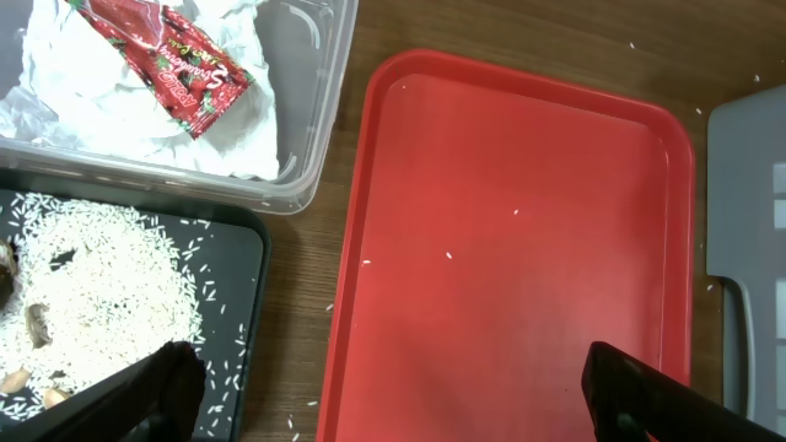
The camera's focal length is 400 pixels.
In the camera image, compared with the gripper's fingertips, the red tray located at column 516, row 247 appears higher.
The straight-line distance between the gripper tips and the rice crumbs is 10 inches.
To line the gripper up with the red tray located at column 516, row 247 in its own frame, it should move 4 inches to the right and 4 inches down.
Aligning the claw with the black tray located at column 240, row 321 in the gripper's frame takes 4 inches to the left and 5 inches down.
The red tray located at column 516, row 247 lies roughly 10 inches from the fingertips.
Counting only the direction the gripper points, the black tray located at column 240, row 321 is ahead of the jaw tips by 6 inches.
